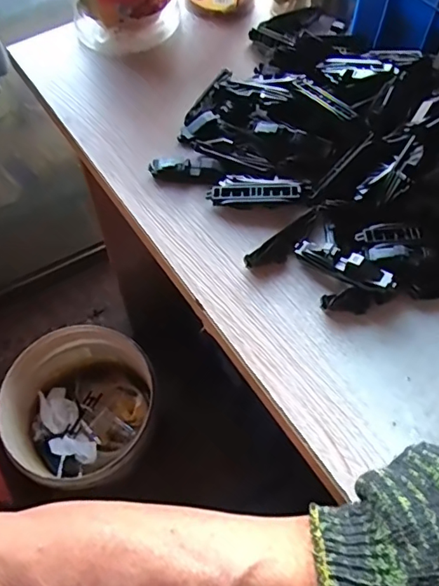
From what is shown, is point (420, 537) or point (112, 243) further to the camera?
point (112, 243)

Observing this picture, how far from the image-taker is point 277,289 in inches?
16.06

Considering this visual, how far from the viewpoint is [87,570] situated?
300mm

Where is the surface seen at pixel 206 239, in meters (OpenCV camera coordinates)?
(-0.011, -0.046, 0.430)

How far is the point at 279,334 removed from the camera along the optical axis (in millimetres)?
391

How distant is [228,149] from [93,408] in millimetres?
721

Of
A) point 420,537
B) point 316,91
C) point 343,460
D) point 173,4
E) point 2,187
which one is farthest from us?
point 2,187

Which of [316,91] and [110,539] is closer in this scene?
[110,539]

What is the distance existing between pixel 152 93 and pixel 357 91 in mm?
217

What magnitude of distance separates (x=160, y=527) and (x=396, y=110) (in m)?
0.359

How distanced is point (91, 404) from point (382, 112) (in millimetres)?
814

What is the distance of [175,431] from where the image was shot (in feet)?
3.205

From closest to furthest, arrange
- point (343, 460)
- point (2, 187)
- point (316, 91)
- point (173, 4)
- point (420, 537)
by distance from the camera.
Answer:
1. point (420, 537)
2. point (343, 460)
3. point (316, 91)
4. point (173, 4)
5. point (2, 187)

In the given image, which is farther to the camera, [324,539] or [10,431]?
[10,431]

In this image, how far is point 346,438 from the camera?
35.7 cm

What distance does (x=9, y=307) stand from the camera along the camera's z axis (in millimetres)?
1136

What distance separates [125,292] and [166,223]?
1.953 ft

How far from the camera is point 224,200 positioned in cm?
42.9

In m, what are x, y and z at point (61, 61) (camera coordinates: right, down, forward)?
(-0.171, -0.252, 0.534)

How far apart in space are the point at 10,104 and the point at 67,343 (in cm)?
61.7

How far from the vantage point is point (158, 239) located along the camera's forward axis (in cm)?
42.5

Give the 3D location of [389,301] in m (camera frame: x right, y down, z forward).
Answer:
(0.134, 0.006, 0.399)

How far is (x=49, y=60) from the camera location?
527mm
